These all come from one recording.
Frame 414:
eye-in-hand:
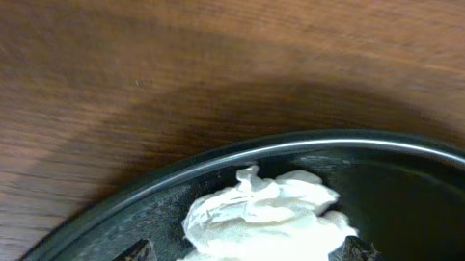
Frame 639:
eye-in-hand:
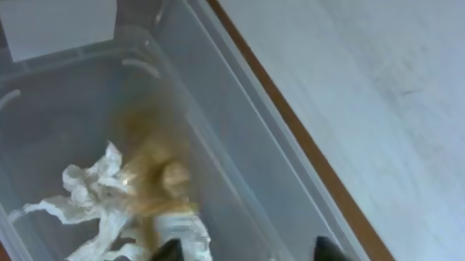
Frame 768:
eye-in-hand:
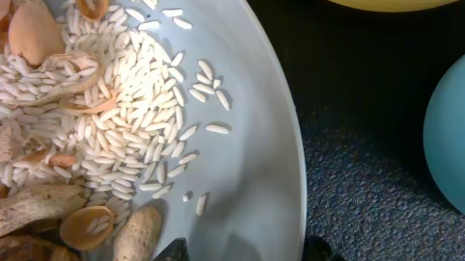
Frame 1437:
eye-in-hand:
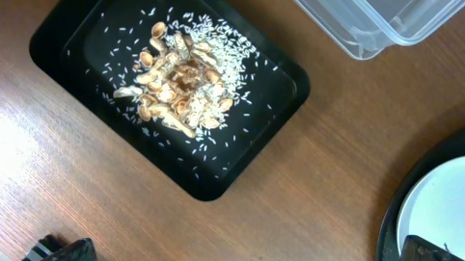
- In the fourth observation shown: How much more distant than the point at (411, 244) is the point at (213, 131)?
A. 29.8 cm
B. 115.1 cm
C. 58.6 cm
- A.
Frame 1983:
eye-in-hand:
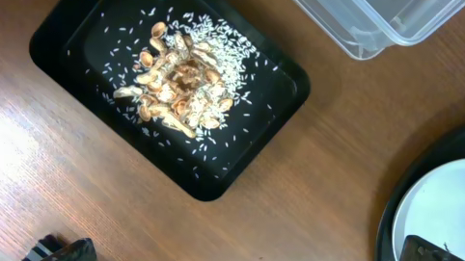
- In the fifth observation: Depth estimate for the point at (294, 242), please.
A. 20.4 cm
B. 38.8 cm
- B.
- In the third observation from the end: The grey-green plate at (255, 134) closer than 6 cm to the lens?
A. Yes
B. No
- B.
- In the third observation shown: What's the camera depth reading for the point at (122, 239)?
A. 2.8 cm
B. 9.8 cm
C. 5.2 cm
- B.
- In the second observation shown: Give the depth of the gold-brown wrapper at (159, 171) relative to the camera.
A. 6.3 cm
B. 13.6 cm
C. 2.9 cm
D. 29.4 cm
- D.
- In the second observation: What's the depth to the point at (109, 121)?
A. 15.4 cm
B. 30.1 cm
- B.
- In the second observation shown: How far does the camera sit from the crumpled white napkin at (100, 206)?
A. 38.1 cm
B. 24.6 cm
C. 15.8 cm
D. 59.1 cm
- B.
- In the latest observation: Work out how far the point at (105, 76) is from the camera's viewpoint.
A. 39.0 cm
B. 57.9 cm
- A.
